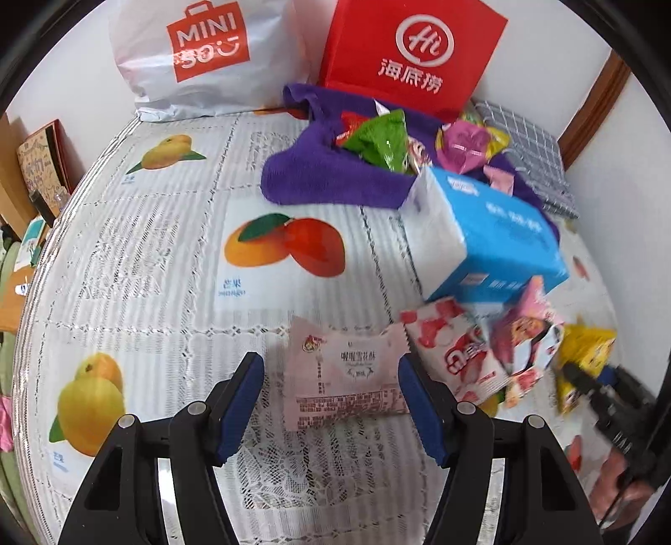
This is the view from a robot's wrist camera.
Distance of point <162, 476> from the lens? 86mm
How far is point <392, 438> from where the picture was taken? 123mm
is point <262, 179> nearer to camera compared to point <388, 402> no
Find the depth of point <368, 172>. 182mm
Compute the depth of point <509, 359> in camera coordinates. 144mm
